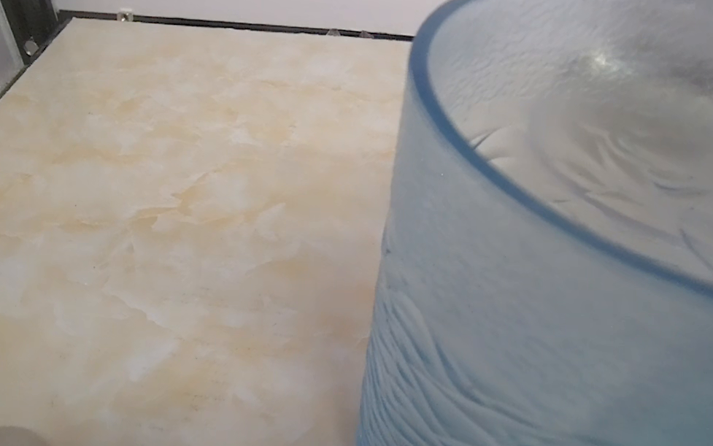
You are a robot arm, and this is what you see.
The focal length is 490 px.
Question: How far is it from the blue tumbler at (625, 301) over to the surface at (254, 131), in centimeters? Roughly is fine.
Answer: Roughly 27 cm.

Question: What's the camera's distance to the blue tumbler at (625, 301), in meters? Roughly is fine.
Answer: Close to 0.06 m.

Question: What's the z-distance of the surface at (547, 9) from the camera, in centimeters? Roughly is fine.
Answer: Close to 11 cm.

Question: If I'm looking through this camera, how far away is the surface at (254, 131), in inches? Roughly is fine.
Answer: Estimated at 12 in.

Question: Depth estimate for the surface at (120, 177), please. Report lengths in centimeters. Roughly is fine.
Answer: It's about 26 cm away.

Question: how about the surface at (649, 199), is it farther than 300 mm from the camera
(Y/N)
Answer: N

